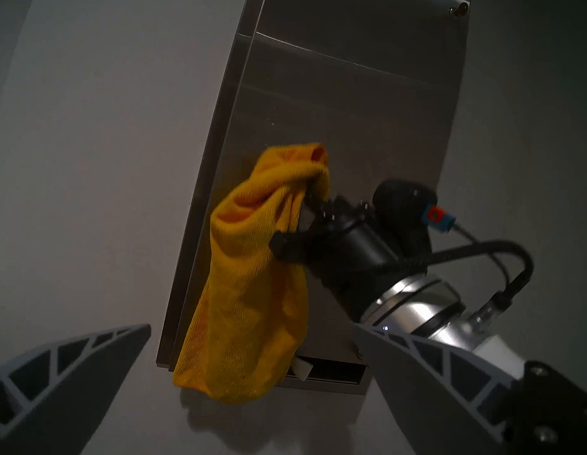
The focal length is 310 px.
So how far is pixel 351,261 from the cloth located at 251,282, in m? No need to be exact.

0.09 metres

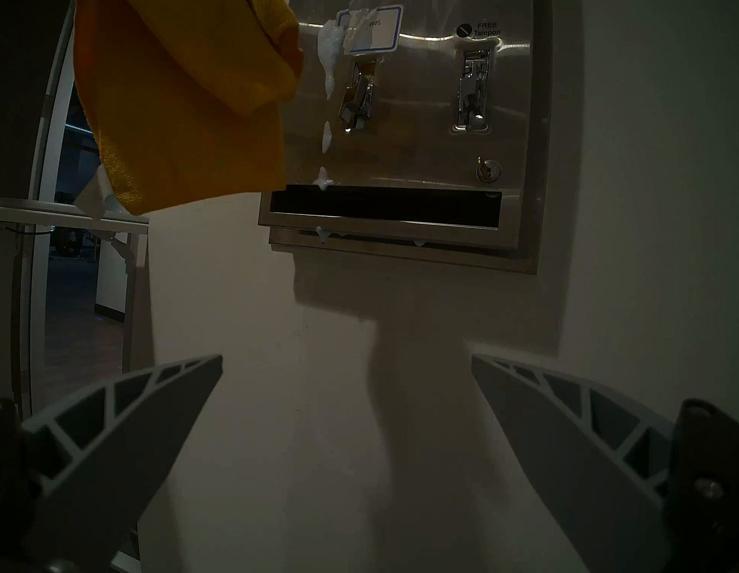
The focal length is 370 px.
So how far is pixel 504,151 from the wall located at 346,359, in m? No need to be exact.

0.29 metres

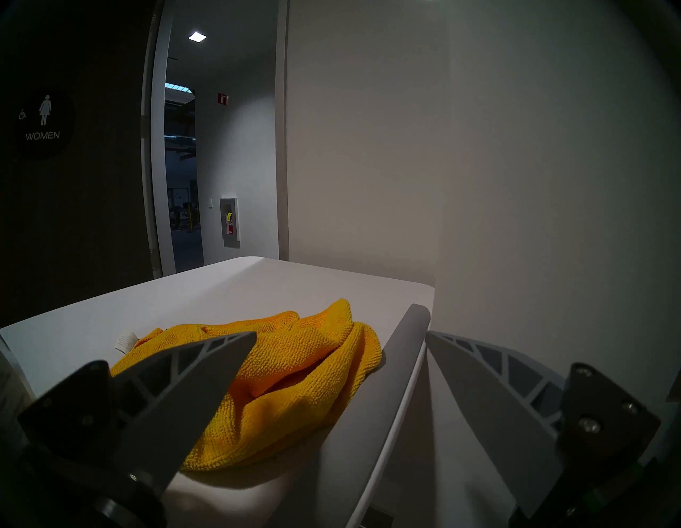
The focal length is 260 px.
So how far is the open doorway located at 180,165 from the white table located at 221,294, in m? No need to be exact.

4.27 metres

